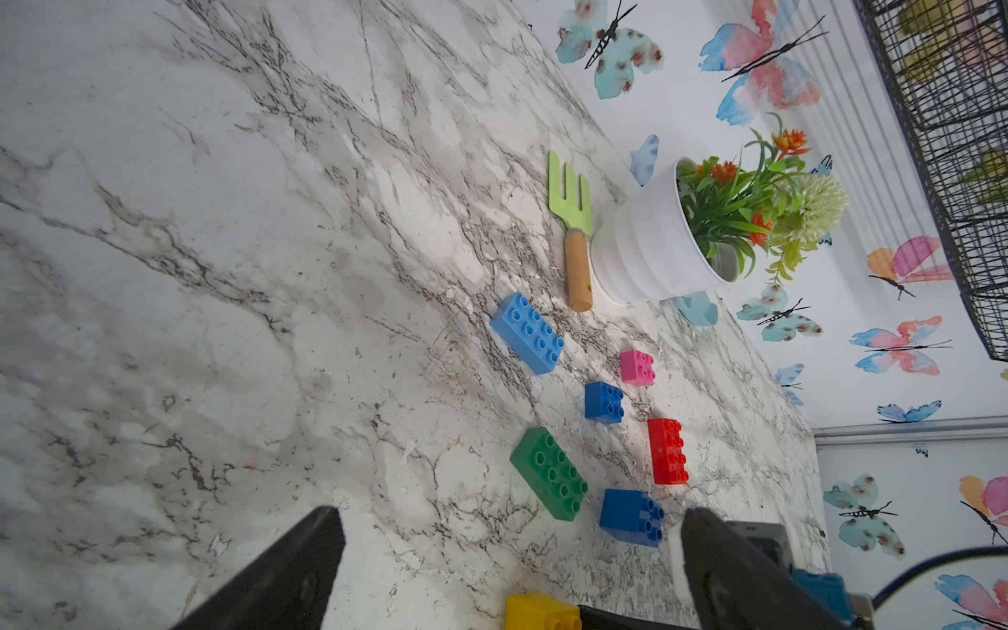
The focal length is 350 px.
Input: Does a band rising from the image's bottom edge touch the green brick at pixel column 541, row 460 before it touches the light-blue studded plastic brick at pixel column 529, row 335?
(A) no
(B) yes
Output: B
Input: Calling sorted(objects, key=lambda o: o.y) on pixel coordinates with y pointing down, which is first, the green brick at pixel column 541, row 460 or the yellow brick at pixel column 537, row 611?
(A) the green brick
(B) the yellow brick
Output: A
